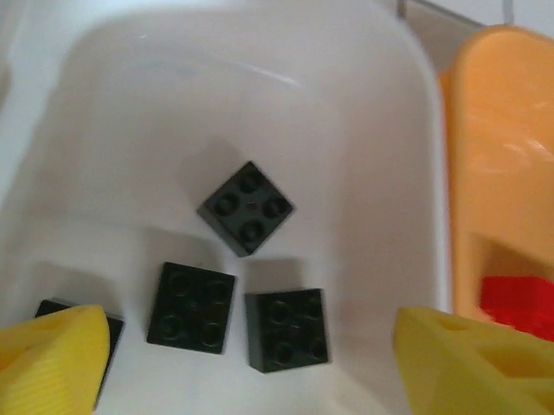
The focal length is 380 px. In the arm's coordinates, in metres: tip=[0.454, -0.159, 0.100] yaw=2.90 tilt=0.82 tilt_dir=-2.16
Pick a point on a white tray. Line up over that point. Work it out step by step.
White tray: pixel (419, 125)
Going straight down, the gripper lands at: (194, 315)
Gap right in the image ≈ 0.086 m
Gap up in the image ≈ 0.078 m
Image right, in the arm's axes = (cos(yaw), sin(yaw)) = (cos(2.90), sin(2.90)) = (-0.971, 0.239)
Image up, in the arm's axes = (-sin(yaw), cos(yaw)) = (-0.239, -0.971)
Move = gap right × image right + gap up × image up = 0.086 × (-0.971, 0.239) + 0.078 × (-0.239, -0.971) = (-0.102, -0.055) m
New position = tip + move = (0.454, -0.159) + (-0.102, -0.055) = (0.352, -0.214) m
Length of the move = √((-0.102)² + (-0.055)²) = 0.116 m
Lined up before moving (within 0.02 m)? 0.116 ≥ 0.02, so no
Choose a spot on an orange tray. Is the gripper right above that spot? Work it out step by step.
Orange tray: pixel (496, 145)
Going straight down, the gripper lands at: (194, 315)
Gap right in the image ≈ 0.202 m
Gap up in the image ≈ 0.104 m
Image right, in the arm's axes = (cos(yaw), sin(yaw)) = (cos(2.90), sin(2.90)) = (-0.971, 0.239)
Image up, in the arm's axes = (-sin(yaw), cos(yaw)) = (-0.239, -0.971)
Move = gap right × image right + gap up × image up = 0.202 × (-0.971, 0.239) + 0.104 × (-0.239, -0.971) = (-0.221, -0.053) m
New position = tip + move = (0.454, -0.159) + (-0.221, -0.053) = (0.233, -0.212) m
Length of the move = √((-0.221)² + (-0.053)²) = 0.227 m
Lined up (within 0.02 m)? 0.227 ≥ 0.02, so no
